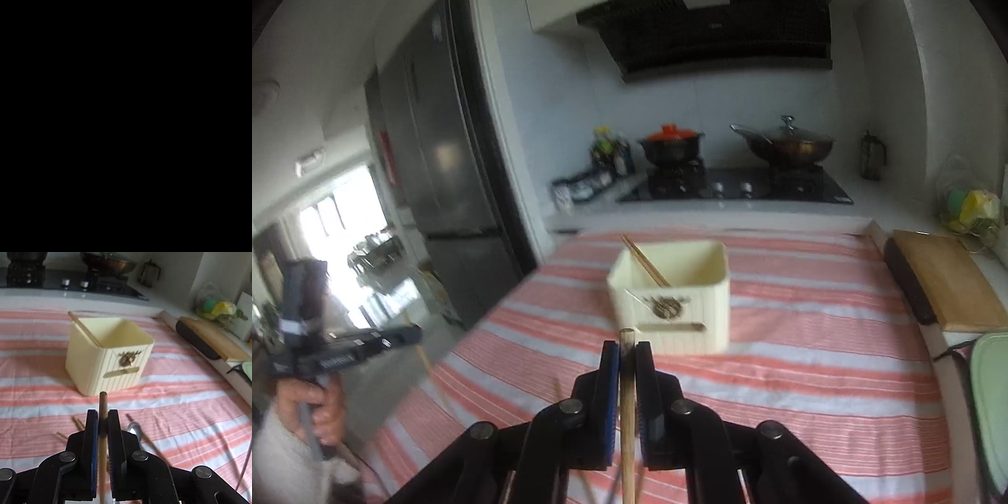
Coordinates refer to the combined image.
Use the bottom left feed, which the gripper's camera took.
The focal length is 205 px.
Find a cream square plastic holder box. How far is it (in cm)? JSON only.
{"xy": [109, 360], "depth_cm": 39.0}
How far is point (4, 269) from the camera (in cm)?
95.1
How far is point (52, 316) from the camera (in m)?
0.707
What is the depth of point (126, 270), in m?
0.972
